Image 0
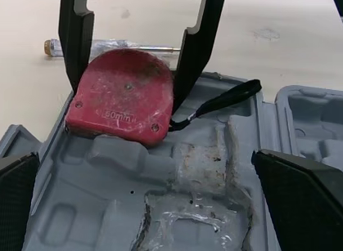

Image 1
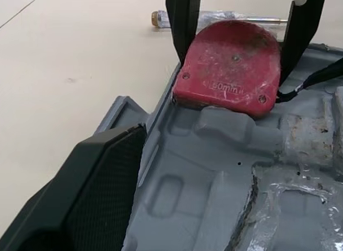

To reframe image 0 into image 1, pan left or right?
left
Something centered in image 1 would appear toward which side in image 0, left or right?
left
